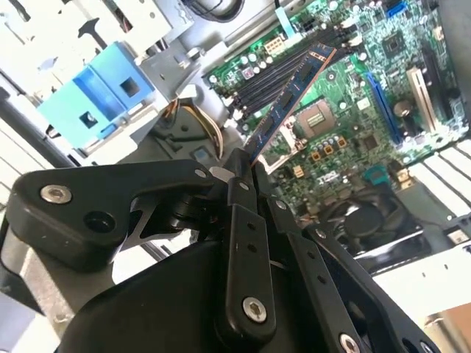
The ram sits 141 mm from the camera.
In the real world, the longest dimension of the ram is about 63 mm.
